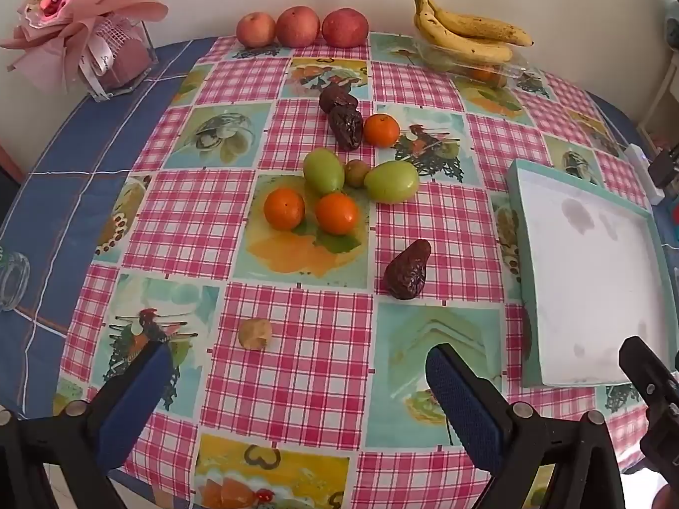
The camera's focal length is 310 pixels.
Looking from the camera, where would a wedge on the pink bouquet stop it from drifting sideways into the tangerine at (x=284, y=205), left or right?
right
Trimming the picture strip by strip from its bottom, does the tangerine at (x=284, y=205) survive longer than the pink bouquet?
no
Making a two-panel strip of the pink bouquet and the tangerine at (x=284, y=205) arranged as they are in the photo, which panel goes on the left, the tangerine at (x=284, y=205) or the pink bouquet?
the pink bouquet
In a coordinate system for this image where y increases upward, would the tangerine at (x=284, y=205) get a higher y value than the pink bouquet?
no
